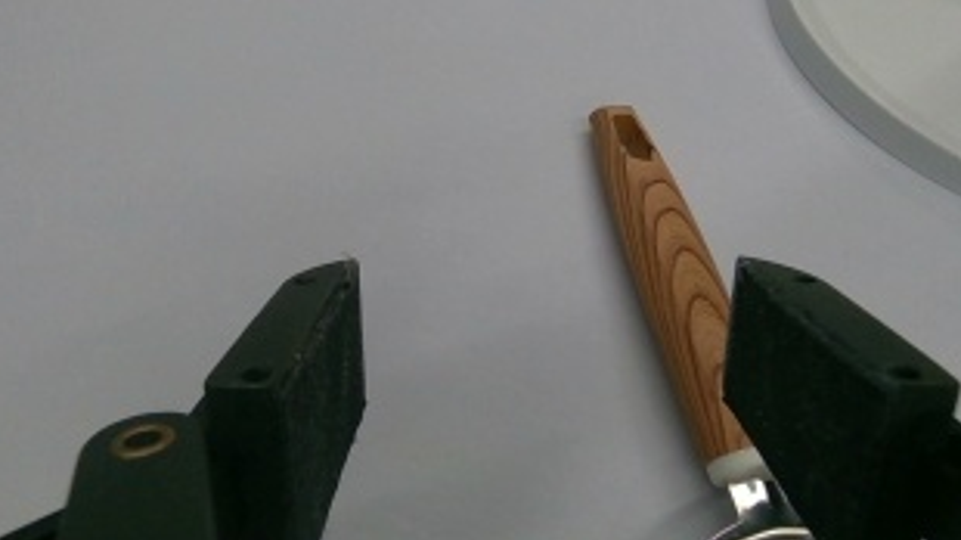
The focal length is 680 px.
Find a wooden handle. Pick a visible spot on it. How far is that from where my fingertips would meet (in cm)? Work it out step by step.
Where the fingertips would meet: at (535, 315), depth ≈ 11.4 cm
Wooden handle: at (677, 274), depth ≈ 17.2 cm
Ahead = object depth - fingertip depth = 17.2 - 11.4 = 5.8 cm
Right of the fingertips ≈ 4.1 cm
Down from the fingertips ≈ -0.6 cm
Straight-line distance = √(ahead² + right² + down²) = √(5.8² + 4.1² + (-0.6)²) = 7.1 cm
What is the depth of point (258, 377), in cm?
7.2
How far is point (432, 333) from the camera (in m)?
0.177
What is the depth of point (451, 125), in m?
0.219
